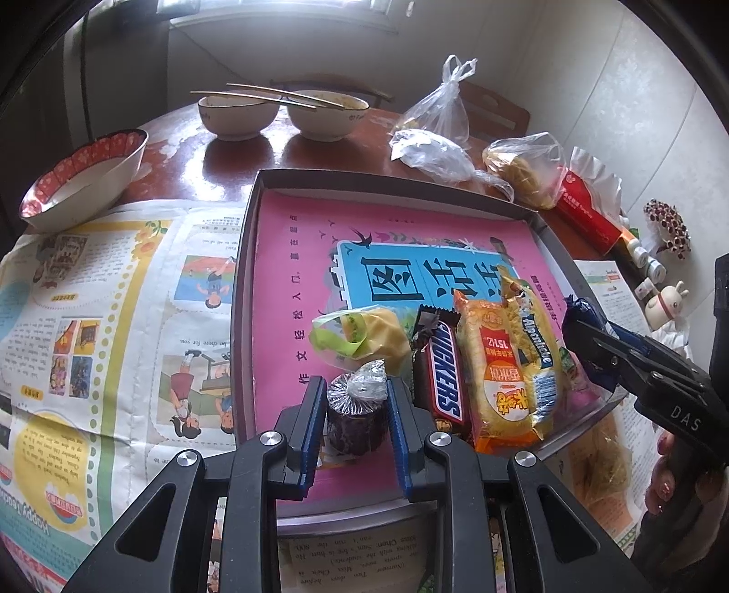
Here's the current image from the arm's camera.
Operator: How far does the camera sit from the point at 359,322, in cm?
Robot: approx. 13.0 centimeters
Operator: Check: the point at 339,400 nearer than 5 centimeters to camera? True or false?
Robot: false
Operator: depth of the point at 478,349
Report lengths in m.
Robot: approx. 0.144 meters
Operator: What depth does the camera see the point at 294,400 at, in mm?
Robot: approx. 132 millimeters
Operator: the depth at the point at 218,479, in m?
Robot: approx. 0.063 meters
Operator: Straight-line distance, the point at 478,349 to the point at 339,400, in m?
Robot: approx. 0.085 meters
